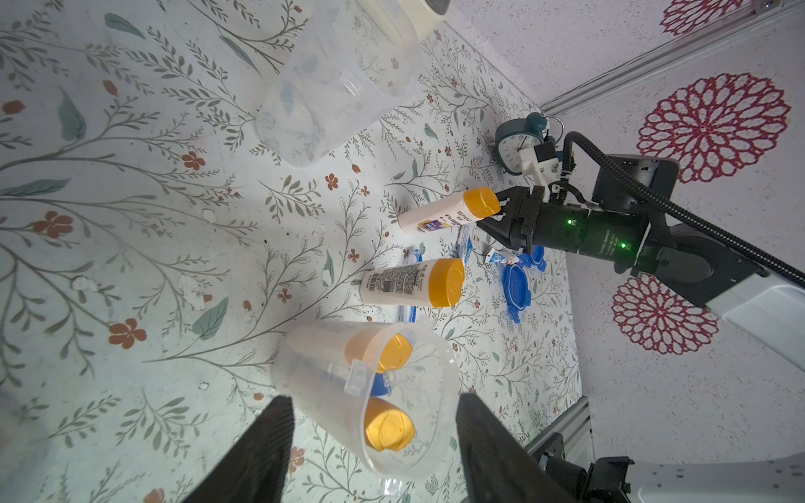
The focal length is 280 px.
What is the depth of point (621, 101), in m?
0.700
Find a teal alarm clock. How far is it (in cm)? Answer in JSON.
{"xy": [518, 135], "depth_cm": 49.2}
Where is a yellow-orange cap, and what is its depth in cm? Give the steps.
Location: (445, 283)
Edge pixels: (446, 259), (446, 306)
Size in pixels = 306 − 259 = 47 px
True size ≈ 3.7 cm
Distance = focal length × true size ÷ size in pixels = 280 × 3.7 ÷ 47 = 22.0 cm
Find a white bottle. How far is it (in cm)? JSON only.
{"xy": [468, 206], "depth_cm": 28.3}
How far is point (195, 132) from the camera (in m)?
0.224
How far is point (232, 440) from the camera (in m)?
0.216
